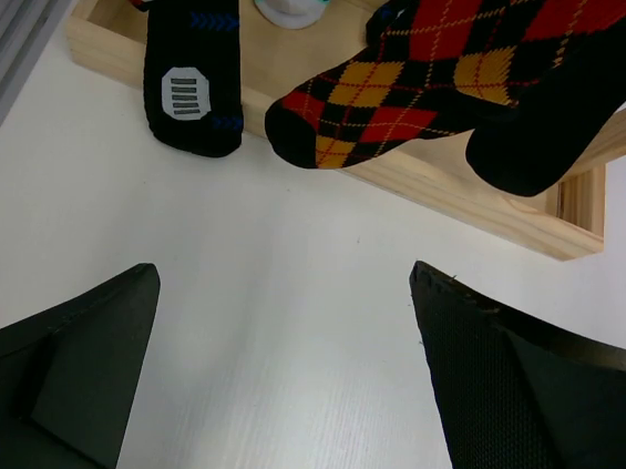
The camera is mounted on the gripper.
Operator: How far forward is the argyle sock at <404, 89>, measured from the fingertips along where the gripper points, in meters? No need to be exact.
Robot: It's 0.12 m.
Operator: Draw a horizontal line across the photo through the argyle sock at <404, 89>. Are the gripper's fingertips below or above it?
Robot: The gripper's fingertips appear below the argyle sock at <404, 89> in the photo.
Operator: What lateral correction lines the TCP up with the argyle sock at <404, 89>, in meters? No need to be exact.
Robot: Close to 0.07 m to the right.
